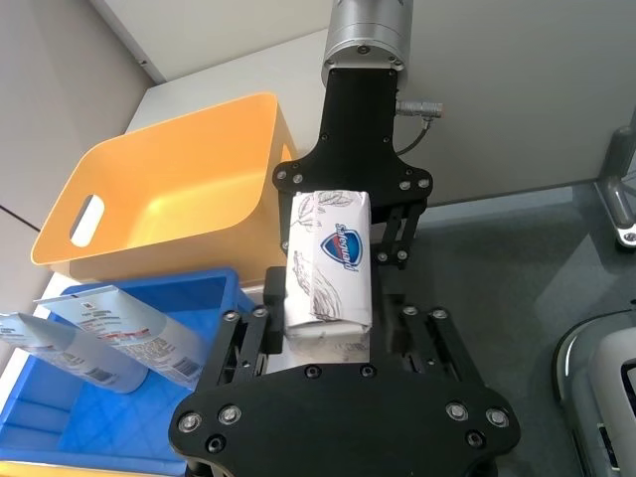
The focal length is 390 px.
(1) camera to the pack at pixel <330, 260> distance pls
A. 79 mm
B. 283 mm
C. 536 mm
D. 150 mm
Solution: D
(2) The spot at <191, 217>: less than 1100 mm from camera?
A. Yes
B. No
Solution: A
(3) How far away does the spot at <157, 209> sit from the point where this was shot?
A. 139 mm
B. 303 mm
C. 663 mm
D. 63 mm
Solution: C
